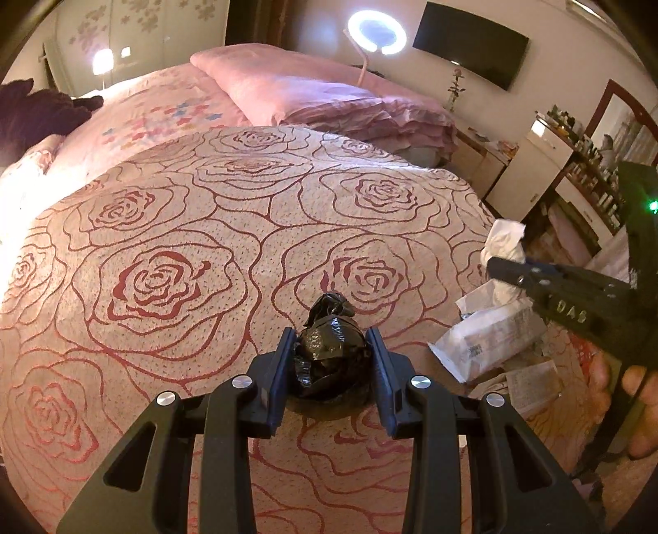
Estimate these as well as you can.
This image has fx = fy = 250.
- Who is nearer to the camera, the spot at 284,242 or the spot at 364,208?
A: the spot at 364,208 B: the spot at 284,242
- B: the spot at 284,242
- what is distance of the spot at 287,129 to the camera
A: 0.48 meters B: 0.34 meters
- B: 0.34 meters
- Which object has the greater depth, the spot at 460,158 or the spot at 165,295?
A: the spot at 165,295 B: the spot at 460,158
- B: the spot at 460,158
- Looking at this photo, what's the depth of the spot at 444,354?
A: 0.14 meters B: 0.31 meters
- A: 0.14 meters
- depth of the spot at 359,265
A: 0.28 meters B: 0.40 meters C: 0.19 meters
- C: 0.19 meters
